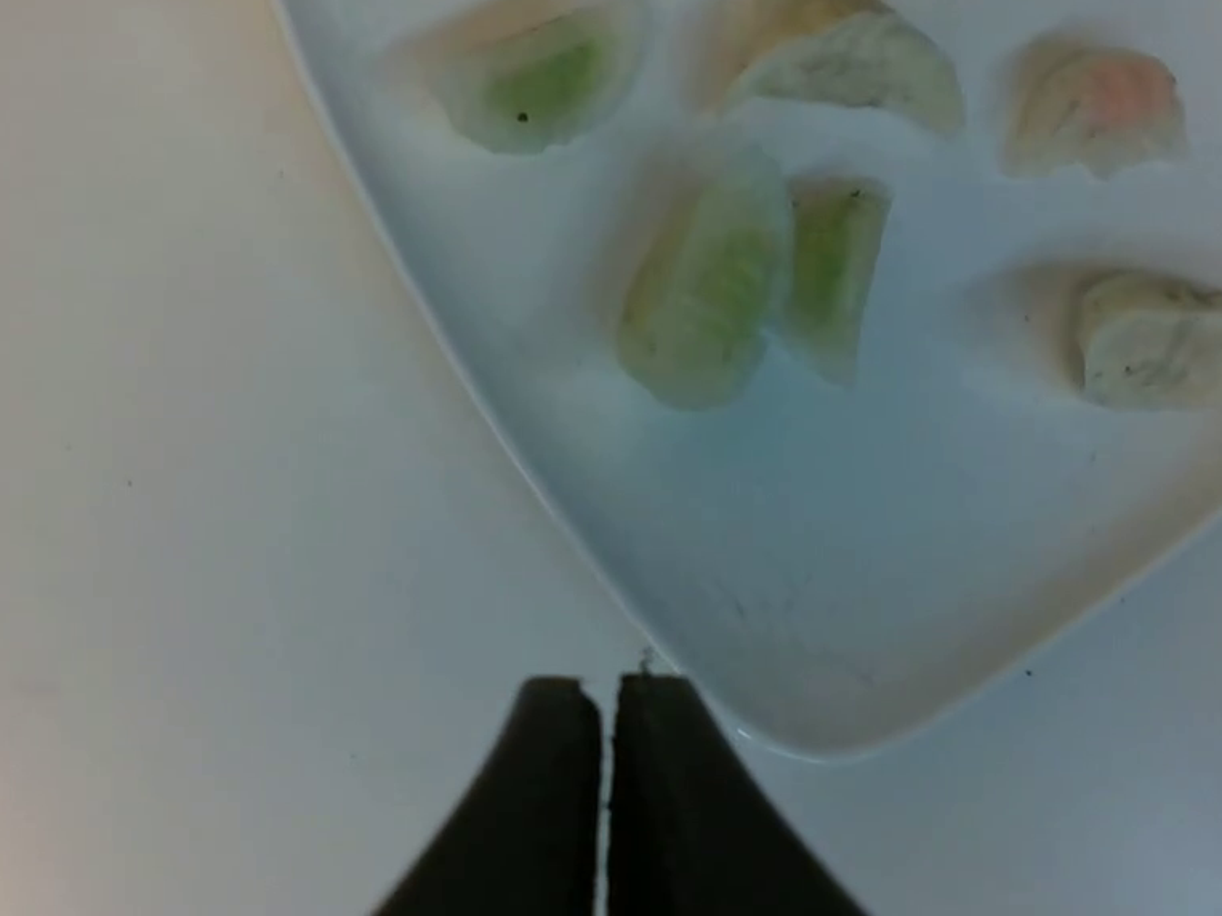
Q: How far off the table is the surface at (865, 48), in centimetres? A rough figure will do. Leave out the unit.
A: 2
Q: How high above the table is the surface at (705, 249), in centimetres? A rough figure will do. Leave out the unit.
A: 2
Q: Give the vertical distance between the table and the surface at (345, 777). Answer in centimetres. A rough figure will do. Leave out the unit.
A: 0
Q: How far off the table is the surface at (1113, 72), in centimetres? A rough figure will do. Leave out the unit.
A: 2
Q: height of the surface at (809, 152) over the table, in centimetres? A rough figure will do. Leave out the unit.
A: 0
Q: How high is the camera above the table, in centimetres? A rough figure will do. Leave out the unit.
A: 30
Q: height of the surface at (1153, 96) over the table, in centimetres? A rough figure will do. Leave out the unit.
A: 2
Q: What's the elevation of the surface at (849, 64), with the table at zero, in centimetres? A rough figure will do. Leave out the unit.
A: 2
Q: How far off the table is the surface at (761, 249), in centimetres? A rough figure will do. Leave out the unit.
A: 2
